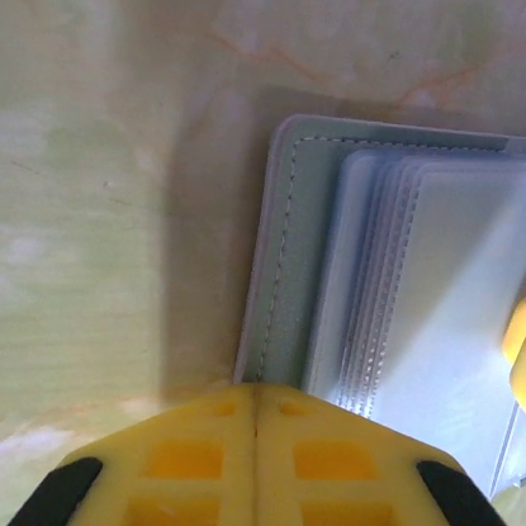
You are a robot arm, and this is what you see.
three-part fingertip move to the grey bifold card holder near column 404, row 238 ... 0.03 metres to the right / 0.03 metres up / 0.01 metres forward
